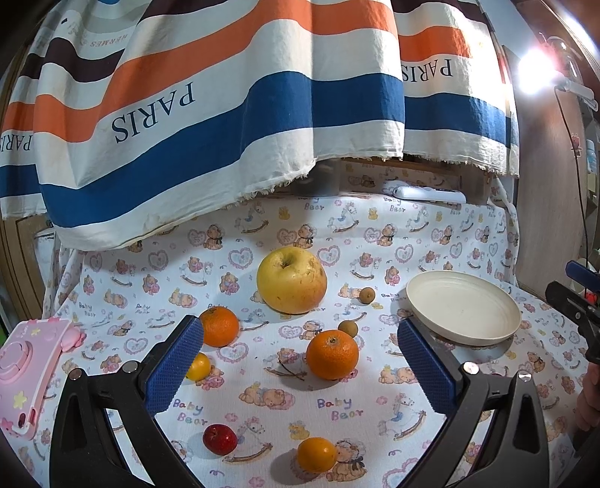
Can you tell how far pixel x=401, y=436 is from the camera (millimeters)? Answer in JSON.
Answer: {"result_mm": 126}
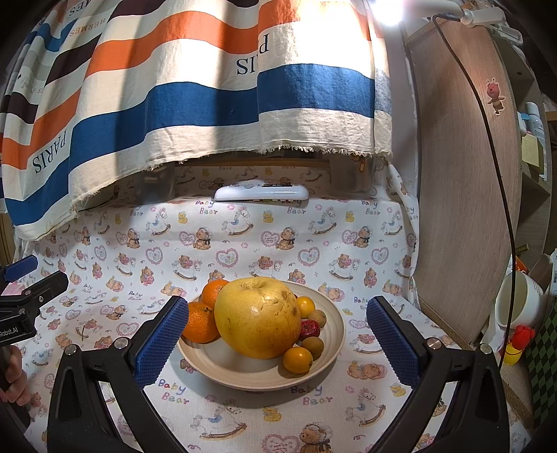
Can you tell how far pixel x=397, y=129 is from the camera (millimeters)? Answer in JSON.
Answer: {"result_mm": 320}
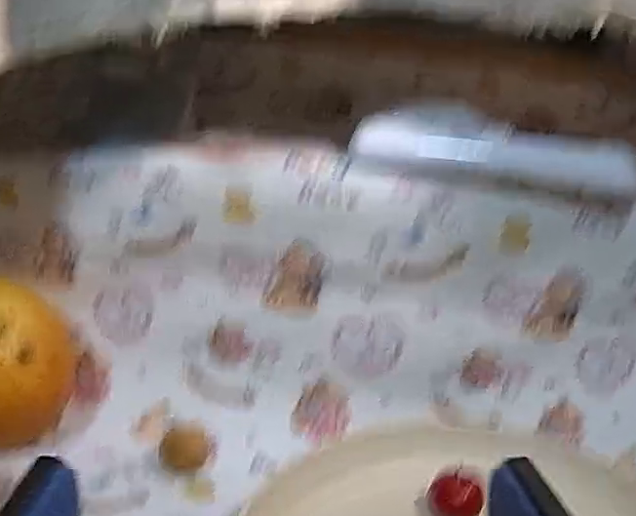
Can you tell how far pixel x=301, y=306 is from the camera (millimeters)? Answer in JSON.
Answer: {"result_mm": 297}
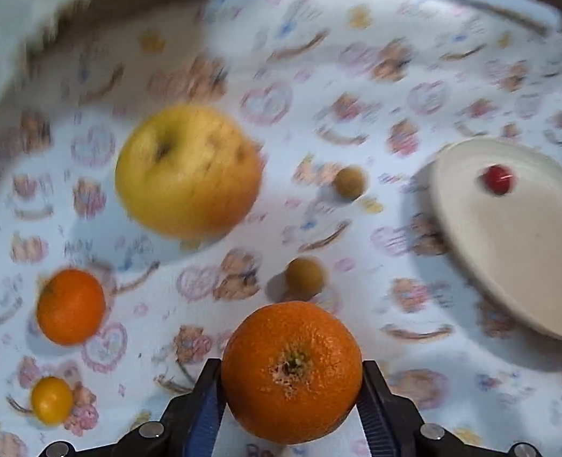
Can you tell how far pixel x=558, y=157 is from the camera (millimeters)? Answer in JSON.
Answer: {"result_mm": 278}
